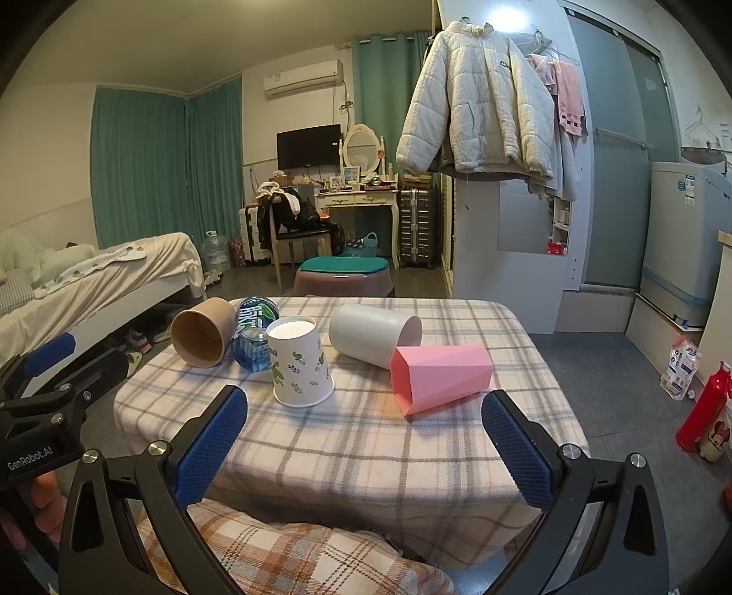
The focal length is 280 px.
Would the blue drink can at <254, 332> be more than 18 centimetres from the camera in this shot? yes
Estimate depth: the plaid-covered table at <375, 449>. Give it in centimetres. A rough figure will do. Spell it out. twenty-three centimetres
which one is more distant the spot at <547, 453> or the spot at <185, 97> the spot at <185, 97>
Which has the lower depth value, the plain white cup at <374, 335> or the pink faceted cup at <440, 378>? the pink faceted cup
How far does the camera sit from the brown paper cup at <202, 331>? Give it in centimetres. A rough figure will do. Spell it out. forty centimetres
